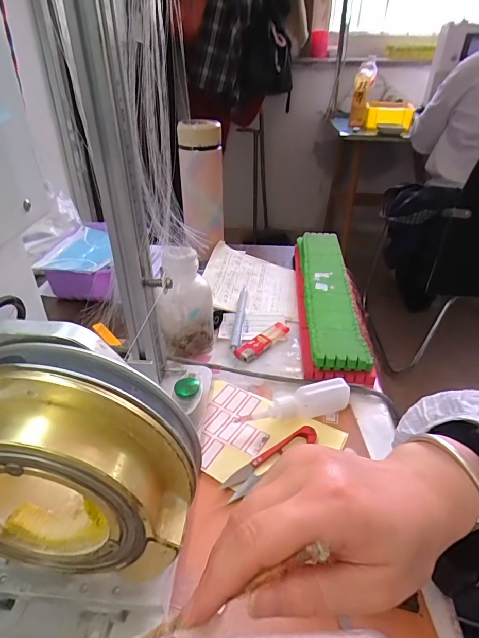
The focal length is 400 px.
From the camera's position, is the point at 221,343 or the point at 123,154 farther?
the point at 221,343

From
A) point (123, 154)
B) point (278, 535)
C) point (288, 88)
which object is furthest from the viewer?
point (288, 88)

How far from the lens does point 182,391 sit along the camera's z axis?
0.361 m

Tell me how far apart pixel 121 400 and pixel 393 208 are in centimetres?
118.8

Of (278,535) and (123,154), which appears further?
(123,154)

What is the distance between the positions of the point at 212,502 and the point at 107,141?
286 mm

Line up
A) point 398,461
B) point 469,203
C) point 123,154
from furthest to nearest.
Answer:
point 469,203 → point 123,154 → point 398,461

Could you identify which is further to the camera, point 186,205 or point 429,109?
point 429,109

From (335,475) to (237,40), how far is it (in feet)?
4.597

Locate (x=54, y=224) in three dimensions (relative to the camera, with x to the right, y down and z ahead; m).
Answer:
(-0.306, -0.157, 0.658)

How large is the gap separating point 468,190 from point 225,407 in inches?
37.42

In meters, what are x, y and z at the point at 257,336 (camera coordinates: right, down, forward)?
(0.023, 0.022, 0.502)

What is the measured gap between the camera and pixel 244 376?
45.0 cm

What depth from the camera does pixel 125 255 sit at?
0.331 metres

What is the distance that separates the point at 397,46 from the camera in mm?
1179

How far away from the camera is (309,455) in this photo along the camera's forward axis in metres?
0.213

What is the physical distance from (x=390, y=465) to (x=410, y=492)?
0.026 metres

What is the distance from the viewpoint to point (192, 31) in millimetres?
1286

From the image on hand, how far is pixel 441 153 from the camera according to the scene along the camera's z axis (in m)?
1.092

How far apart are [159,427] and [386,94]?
5.193ft

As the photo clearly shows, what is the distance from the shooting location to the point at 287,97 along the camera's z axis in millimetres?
1348

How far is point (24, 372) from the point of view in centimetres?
15.2

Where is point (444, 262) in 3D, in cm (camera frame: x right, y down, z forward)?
(62.1, -17.1, 120.9)
